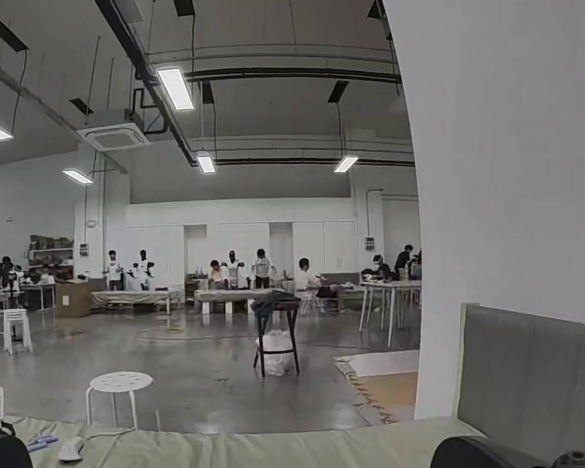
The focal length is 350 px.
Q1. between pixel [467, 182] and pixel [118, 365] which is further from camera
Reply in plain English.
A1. That would be pixel [118, 365].

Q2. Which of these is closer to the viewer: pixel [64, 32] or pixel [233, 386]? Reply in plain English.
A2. That would be pixel [233, 386].

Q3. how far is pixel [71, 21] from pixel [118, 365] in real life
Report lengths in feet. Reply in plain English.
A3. ~18.5 ft

